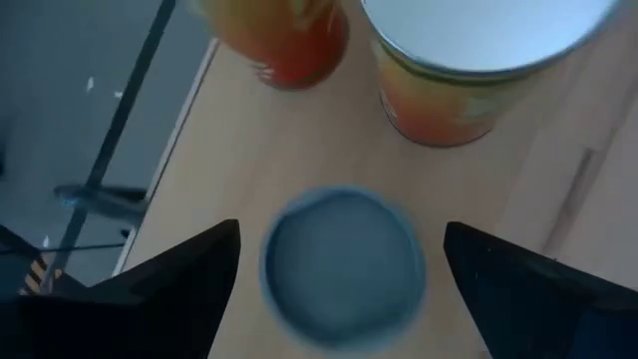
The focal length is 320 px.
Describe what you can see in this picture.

My two dark gripper fingers are on either side of a blurry round object with a blue-grey top, with two reddish-orange cans nearby on a light wooden surface.

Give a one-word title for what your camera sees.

Cans

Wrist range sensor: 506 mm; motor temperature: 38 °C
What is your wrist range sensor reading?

My wrist range sensor reads 506 mm.

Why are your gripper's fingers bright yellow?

They aren't yellow; my gripper's fingers are black.

Could you estimate how far the spot at pixel (408,45) is from the camera? [mm]

82

